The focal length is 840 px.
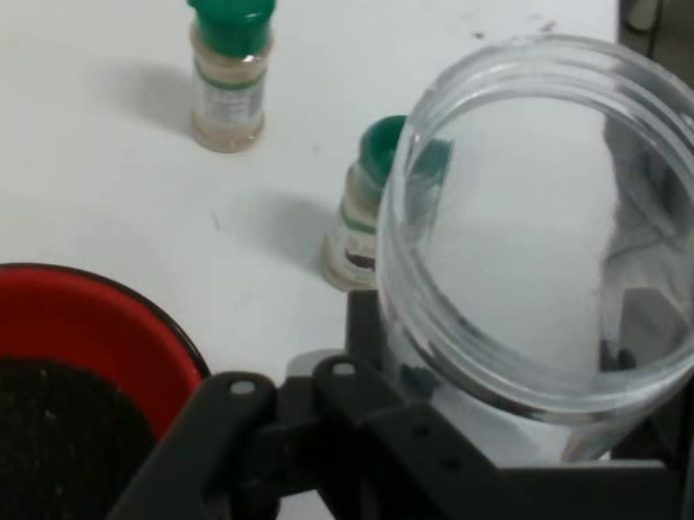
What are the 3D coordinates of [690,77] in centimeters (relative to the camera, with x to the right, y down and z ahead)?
(50.9, -27.1, 124.3)

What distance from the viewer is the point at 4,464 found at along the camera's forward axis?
325mm

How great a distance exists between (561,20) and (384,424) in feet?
1.50

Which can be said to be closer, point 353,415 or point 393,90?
point 353,415

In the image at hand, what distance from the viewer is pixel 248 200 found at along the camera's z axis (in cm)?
43.4

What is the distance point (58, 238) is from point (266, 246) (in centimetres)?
9.8

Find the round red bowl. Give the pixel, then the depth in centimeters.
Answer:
(48, 320), 35.1 centimeters

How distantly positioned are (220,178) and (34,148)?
0.302 feet

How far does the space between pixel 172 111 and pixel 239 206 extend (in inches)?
2.62

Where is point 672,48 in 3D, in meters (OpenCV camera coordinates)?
(0.489, -0.320, 1.262)

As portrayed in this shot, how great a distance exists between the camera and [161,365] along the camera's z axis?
34.2 cm

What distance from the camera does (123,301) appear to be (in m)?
0.34

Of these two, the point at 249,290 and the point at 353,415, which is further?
the point at 249,290

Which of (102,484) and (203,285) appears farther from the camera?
(203,285)

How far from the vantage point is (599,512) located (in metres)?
0.11

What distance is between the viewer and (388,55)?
489 millimetres

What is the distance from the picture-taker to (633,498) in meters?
0.11

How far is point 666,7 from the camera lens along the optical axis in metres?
1.29
